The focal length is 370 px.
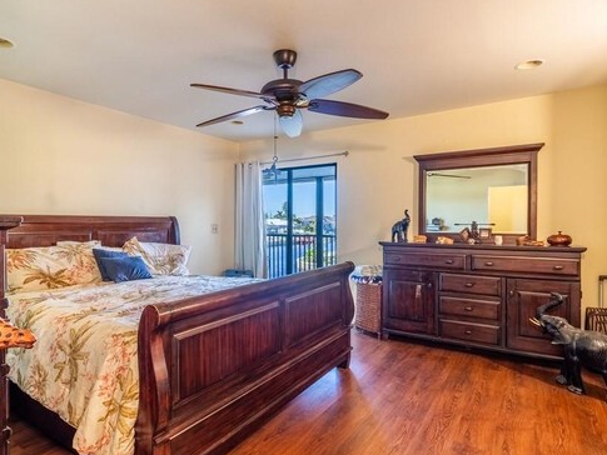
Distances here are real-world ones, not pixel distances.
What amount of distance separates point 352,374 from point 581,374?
6.05 ft

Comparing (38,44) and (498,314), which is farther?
(498,314)

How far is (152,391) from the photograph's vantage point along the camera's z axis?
155 centimetres

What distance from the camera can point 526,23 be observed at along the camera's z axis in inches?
95.2

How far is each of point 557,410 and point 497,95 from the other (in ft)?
9.11

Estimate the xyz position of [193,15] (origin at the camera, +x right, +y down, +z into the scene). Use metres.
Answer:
(-0.65, -1.24, 2.15)

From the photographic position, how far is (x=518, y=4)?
7.25ft

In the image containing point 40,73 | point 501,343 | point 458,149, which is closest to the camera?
point 40,73

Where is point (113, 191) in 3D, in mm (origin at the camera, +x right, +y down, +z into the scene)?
(-2106, -394, 3951)

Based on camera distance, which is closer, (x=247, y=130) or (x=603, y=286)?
(x=603, y=286)

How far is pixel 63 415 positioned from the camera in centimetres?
177

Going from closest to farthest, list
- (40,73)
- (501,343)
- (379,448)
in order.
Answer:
(379,448) → (40,73) → (501,343)

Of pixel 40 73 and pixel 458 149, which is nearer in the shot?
pixel 40 73

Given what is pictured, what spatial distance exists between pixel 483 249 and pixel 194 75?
3.06 metres

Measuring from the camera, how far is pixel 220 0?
2021 millimetres

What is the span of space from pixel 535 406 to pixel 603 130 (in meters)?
2.57

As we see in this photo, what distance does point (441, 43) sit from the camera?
2638mm

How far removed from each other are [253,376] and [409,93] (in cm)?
292

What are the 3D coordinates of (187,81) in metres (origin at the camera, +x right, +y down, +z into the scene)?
(-1.02, -1.27, 3.18)

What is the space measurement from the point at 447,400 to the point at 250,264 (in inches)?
129

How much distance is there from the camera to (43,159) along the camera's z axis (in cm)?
332

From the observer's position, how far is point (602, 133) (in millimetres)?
3650

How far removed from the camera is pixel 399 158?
4593 millimetres
